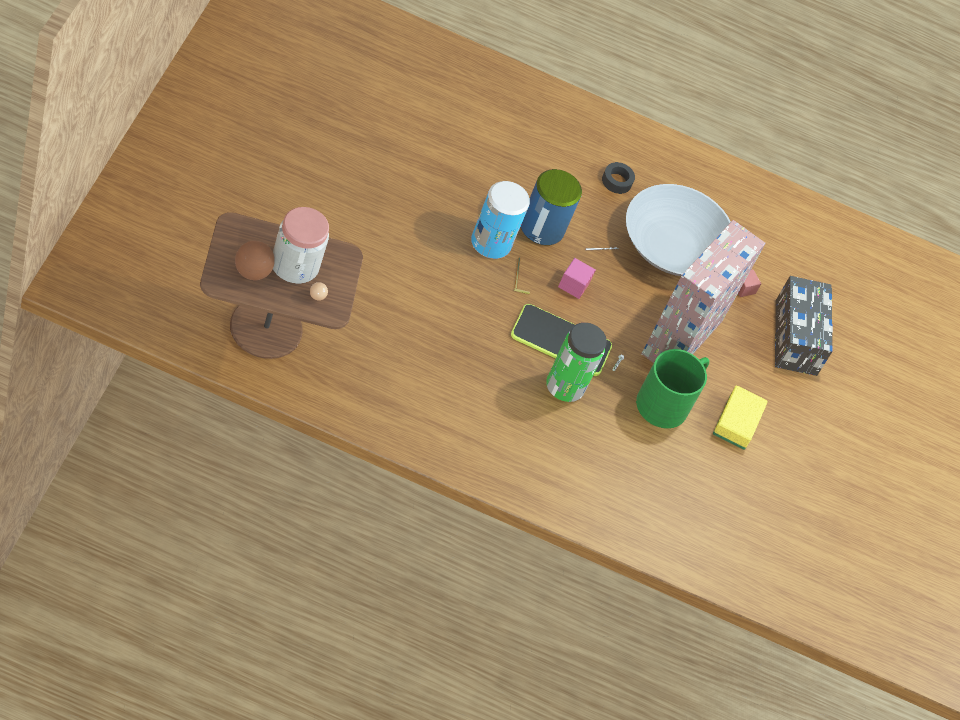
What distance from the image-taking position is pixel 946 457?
12.035ft

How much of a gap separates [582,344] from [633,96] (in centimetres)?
191.5

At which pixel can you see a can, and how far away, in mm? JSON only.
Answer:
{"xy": [500, 219], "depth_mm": 3593}

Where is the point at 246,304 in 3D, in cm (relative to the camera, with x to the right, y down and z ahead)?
(-33.3, -7.9, 332.5)

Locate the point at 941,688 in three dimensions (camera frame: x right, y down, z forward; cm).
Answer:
(67.8, 48.3, 342.2)

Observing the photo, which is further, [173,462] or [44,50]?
[173,462]

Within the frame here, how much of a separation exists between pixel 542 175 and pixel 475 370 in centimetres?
34.0

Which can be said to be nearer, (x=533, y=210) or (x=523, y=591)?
(x=533, y=210)

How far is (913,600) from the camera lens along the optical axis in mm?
3499

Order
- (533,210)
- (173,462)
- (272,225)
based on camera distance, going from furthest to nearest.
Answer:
(173,462)
(533,210)
(272,225)

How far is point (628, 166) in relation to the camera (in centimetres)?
383.0

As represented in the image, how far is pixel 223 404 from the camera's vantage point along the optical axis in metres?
4.544

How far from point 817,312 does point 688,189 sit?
0.303 m

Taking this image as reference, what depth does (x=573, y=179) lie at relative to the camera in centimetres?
366.3

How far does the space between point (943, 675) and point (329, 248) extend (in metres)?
1.102

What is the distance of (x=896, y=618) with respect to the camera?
347.3 centimetres

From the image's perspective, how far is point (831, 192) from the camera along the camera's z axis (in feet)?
17.213

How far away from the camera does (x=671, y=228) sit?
12.454 feet
